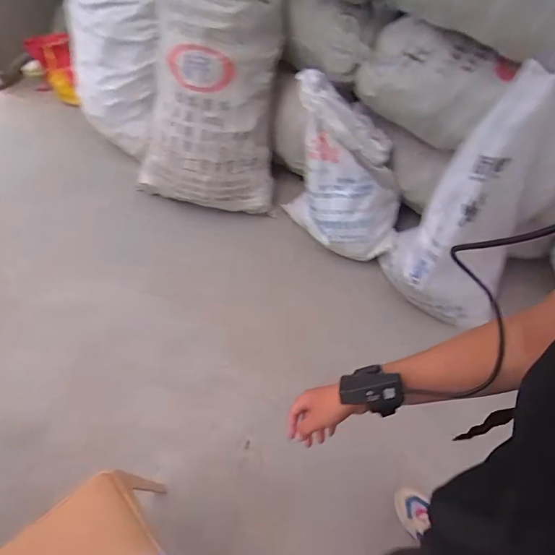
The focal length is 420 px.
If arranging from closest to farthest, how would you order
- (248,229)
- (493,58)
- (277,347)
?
(493,58), (277,347), (248,229)

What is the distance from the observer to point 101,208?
1.675 metres

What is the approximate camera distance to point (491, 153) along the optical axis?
101.7 cm

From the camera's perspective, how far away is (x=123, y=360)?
1348mm

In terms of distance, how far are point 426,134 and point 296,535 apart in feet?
4.328

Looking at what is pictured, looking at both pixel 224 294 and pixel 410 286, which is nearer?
pixel 410 286

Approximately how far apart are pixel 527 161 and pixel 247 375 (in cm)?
102.2

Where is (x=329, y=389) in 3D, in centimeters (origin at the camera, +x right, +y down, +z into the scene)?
(6.9, 14.9, 55.6)

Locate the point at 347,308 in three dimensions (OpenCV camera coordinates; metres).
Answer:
(0.249, 0.110, 1.503)

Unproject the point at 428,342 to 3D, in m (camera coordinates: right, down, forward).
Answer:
(0.500, 0.217, 1.394)

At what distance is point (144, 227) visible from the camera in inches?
66.02

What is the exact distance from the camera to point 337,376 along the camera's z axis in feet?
4.721

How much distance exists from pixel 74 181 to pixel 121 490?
130.7 centimetres

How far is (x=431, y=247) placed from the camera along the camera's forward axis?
1242 millimetres

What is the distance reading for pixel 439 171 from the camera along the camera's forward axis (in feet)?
4.854

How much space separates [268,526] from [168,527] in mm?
288

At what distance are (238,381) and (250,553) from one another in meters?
0.485

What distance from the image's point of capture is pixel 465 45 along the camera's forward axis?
3.801ft

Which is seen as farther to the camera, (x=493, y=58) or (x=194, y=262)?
(x=194, y=262)

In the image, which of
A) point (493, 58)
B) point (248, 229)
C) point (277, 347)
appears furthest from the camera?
point (248, 229)

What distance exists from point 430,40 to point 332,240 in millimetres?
678

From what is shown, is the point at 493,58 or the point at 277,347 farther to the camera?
the point at 277,347

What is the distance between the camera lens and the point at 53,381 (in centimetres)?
132.5
